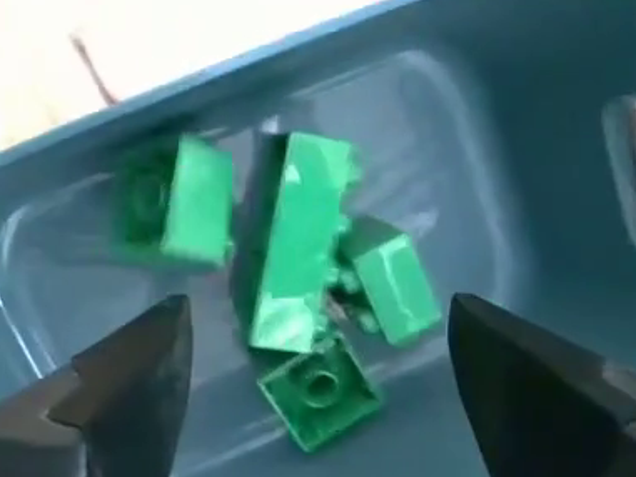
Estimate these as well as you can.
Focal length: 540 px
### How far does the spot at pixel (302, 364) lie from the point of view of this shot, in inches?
~6.0 inches

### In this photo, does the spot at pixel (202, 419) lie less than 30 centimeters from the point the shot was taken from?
yes

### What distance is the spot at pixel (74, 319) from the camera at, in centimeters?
~16.2 centimeters

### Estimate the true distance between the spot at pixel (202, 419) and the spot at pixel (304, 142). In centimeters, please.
~10.0 centimeters

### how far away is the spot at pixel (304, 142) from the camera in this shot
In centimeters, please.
~13.3 centimeters

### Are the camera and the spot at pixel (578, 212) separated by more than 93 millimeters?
yes

